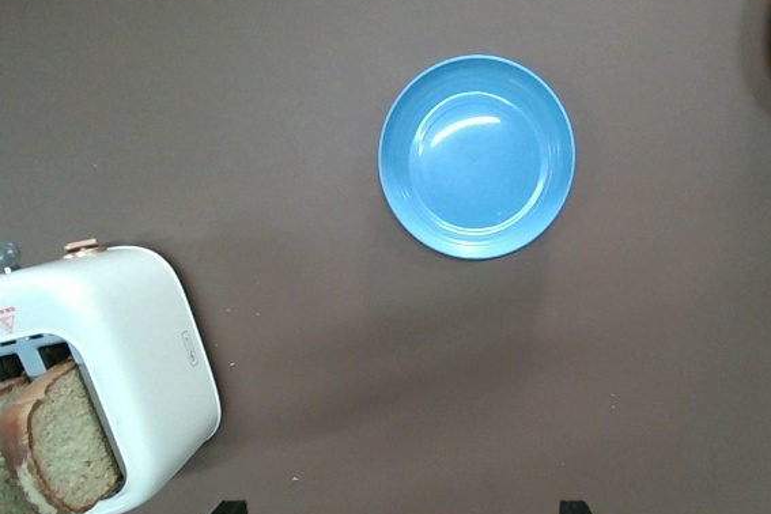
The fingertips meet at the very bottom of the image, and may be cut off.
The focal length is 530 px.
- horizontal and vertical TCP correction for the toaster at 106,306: left by 0.269 m / up by 0.042 m
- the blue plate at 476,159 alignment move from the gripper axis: right by 0.048 m / up by 0.186 m
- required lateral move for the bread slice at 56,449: left
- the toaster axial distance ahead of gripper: 0.277 m
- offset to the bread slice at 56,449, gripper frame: left by 0.275 m / down by 0.060 m / forward by 0.219 m
